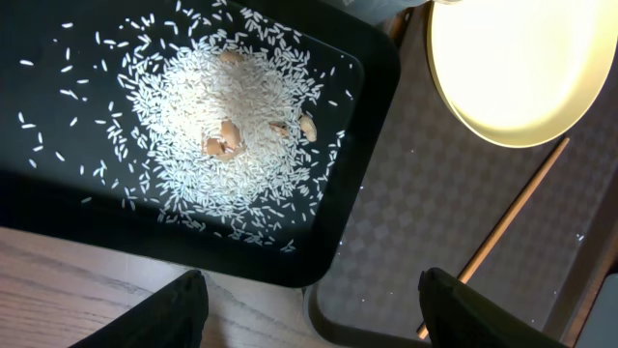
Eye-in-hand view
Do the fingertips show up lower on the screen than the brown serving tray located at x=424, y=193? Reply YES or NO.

YES

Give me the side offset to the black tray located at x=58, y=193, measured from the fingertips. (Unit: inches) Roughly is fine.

left: 7

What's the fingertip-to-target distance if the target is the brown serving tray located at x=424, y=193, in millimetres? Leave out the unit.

211

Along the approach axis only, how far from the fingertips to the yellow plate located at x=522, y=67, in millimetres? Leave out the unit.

222

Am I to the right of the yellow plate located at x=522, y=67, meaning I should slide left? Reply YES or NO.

NO

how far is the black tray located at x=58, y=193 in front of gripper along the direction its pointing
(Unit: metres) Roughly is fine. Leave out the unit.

0.11

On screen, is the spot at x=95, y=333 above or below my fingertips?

below

